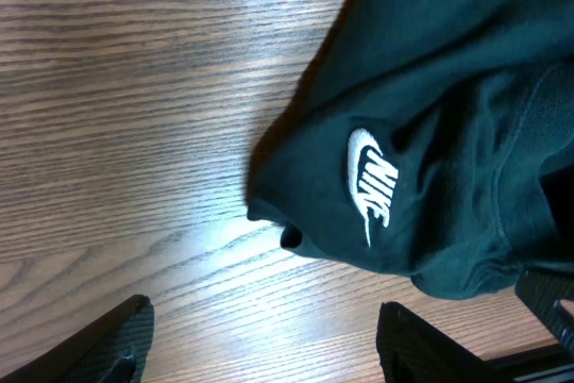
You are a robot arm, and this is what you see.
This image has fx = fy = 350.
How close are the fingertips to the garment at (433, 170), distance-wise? 4.8 inches
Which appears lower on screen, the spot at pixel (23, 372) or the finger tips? the spot at pixel (23, 372)
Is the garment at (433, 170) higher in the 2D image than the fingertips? yes
